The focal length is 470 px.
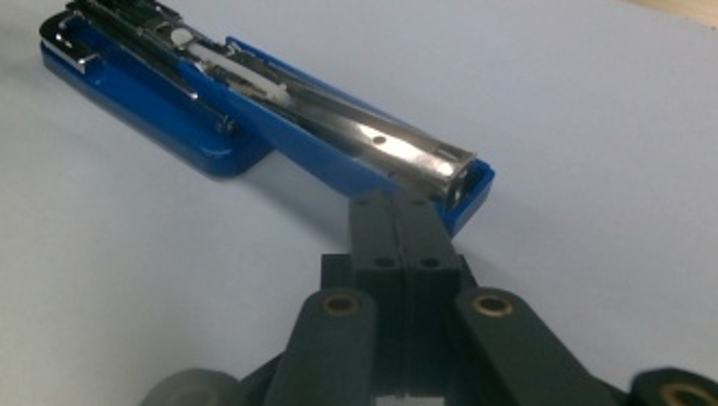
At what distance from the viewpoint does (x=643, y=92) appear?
8.28 inches

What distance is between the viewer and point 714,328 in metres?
0.139

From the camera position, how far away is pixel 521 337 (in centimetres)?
6.1

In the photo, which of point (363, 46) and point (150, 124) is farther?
point (363, 46)

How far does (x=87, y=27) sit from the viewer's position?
0.199 metres

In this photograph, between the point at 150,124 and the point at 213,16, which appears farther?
the point at 213,16

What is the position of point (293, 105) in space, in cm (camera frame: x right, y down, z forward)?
(-2.1, -3.1, 15.1)

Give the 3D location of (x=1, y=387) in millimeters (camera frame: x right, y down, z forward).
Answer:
(-96, 49, 122)

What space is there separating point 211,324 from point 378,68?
138 millimetres

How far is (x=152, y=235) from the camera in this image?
6.10 inches

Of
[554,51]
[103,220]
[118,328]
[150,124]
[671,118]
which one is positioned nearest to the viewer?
[118,328]

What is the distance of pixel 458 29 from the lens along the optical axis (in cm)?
24.1

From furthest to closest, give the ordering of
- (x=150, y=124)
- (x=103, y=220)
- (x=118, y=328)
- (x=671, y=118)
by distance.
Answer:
(x=671, y=118) > (x=150, y=124) > (x=103, y=220) > (x=118, y=328)

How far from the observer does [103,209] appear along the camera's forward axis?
162 millimetres

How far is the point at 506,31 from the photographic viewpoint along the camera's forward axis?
9.46 inches

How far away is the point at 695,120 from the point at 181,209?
0.207 m

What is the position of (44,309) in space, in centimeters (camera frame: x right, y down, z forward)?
(-9.4, 3.2, 13.7)

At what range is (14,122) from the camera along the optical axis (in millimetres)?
189

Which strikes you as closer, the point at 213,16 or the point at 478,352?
the point at 478,352

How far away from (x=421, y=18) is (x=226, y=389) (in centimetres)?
23.2

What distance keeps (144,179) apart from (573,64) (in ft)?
0.643

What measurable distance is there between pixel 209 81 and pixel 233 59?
15 millimetres
